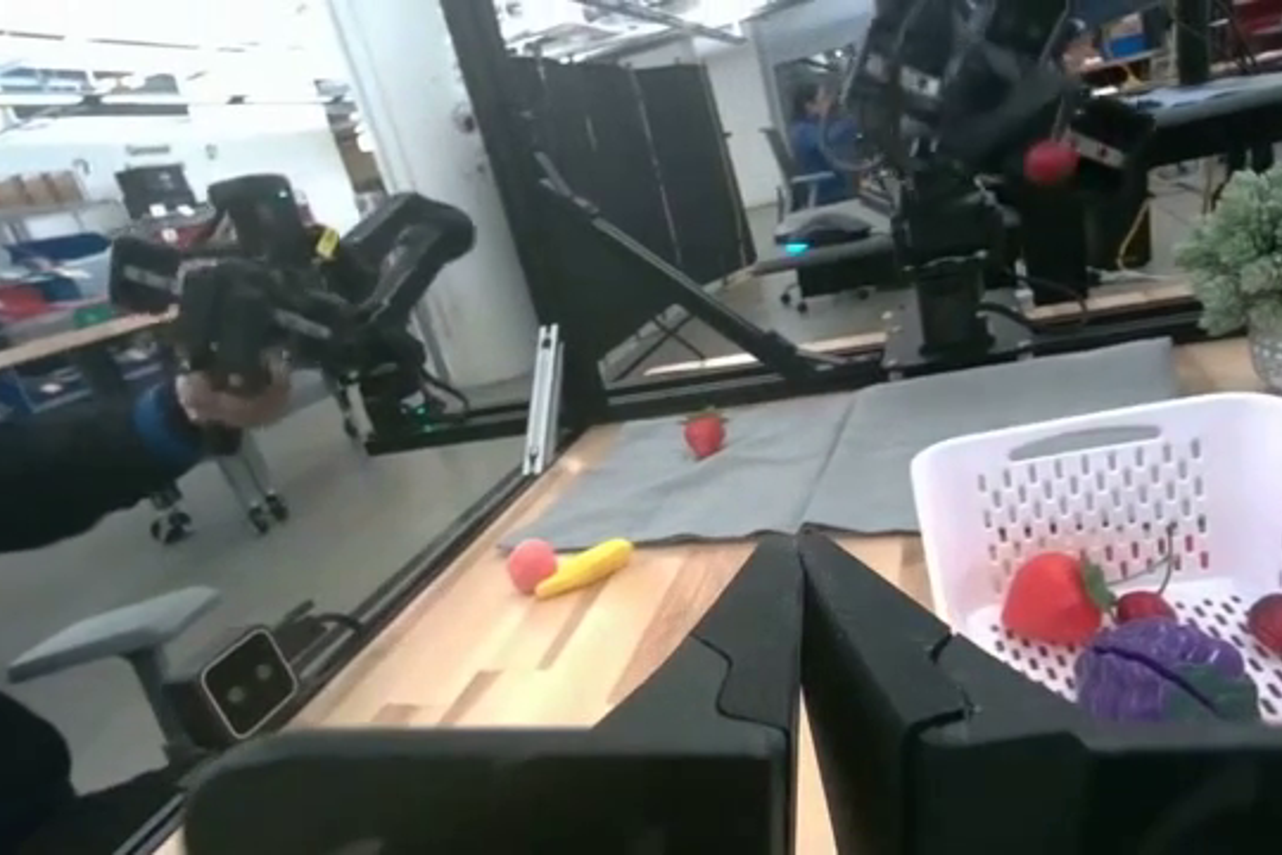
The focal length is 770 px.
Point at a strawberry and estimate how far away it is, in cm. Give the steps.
Location: (1052, 592)
Edge pixels: (1044, 641), (1076, 554)
Size in pixels = √((1076 - 1044)² + (641 - 554)²) = 93 px
Actual size ≈ 3.9 cm
Distance = focal length × actual size / size in pixels = 770 × 3.9 / 93 = 32.3 cm
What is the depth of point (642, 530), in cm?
52.3
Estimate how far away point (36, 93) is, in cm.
347.0
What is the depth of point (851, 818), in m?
0.079
